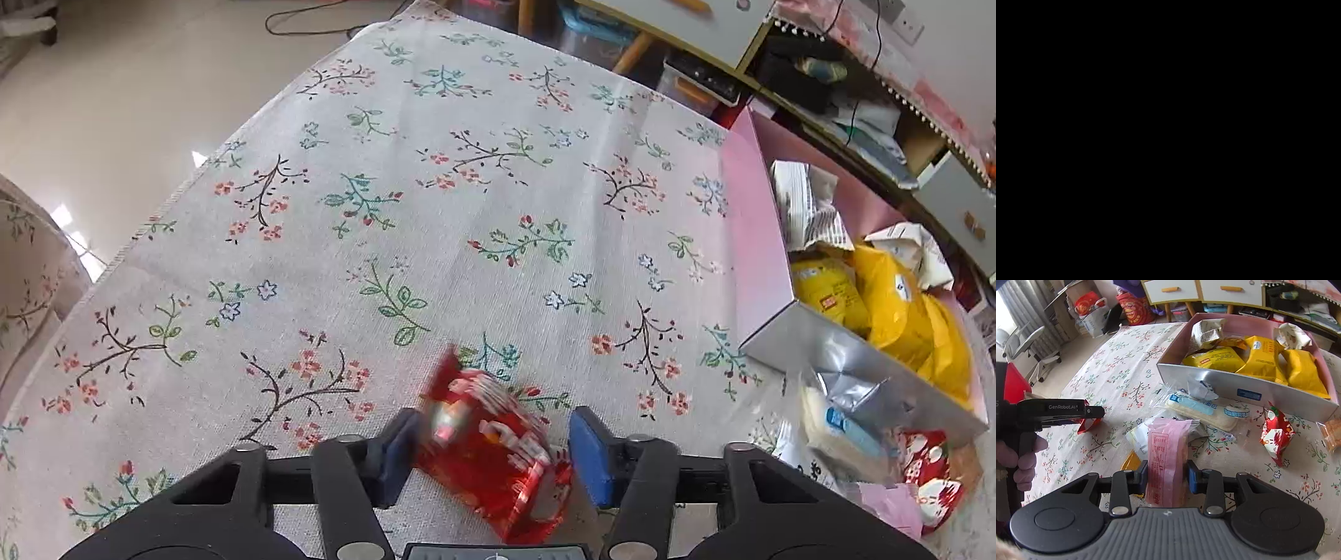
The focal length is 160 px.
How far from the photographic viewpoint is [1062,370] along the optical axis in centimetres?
124.0

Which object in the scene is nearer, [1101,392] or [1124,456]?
[1124,456]

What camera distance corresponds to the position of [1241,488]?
0.229ft

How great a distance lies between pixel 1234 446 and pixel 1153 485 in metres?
0.10

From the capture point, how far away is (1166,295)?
796mm

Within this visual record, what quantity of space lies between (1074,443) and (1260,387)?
28.6 centimetres

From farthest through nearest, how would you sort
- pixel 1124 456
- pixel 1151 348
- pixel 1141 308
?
pixel 1141 308, pixel 1151 348, pixel 1124 456

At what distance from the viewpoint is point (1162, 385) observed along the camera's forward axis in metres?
0.25

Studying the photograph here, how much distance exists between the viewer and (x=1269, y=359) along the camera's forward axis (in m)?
0.16

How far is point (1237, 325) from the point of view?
25.5 cm

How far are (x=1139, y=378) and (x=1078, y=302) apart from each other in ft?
5.00

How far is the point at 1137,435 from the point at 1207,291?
969 mm

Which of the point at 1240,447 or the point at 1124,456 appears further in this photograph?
the point at 1124,456

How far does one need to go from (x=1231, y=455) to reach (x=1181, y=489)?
3.00 inches

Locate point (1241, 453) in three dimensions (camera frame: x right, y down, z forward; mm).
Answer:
(80, 29, 160)

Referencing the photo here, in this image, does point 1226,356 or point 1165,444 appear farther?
point 1226,356

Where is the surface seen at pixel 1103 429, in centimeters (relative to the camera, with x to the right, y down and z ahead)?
(-9.9, 0.4, 23.9)

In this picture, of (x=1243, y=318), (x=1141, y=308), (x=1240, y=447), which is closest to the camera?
(x=1240, y=447)

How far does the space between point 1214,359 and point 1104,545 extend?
0.23 m

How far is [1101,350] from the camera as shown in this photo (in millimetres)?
401

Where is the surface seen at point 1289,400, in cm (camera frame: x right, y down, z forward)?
(14.3, -3.1, 14.5)

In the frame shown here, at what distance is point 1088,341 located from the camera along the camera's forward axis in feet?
4.62

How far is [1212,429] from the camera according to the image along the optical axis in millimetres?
185
